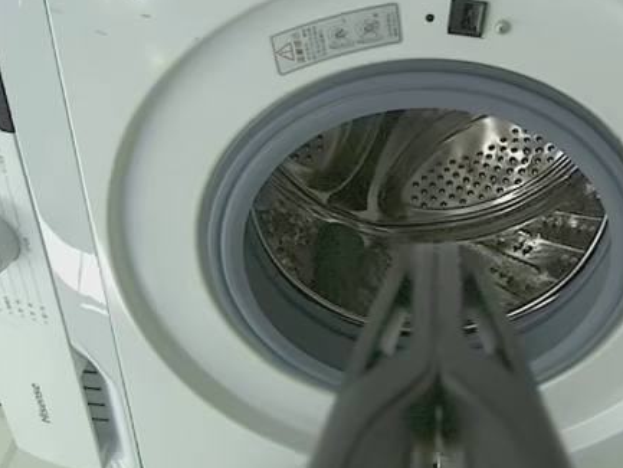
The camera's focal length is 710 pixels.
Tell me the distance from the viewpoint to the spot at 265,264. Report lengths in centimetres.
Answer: I'd say 61.5 cm.
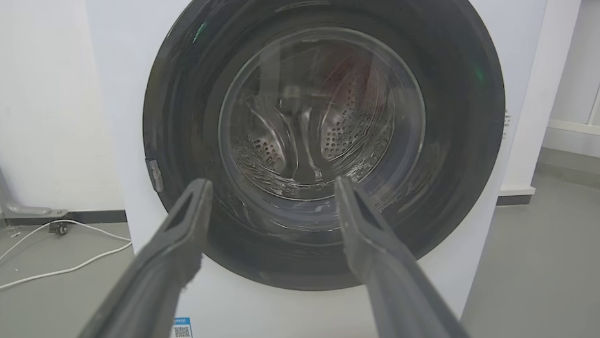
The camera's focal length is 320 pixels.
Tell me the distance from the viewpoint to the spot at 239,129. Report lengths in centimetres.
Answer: I'd say 48.3 cm.
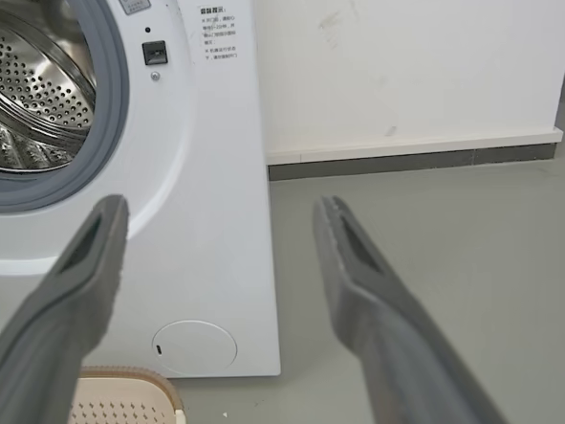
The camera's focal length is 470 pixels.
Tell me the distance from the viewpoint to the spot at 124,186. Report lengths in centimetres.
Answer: I'd say 51.6 cm.
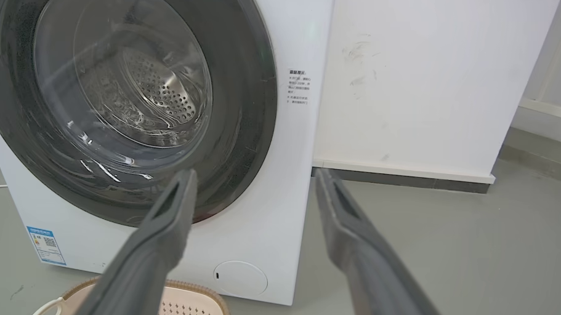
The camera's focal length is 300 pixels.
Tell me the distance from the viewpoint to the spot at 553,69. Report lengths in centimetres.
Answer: I'd say 125.6 cm.
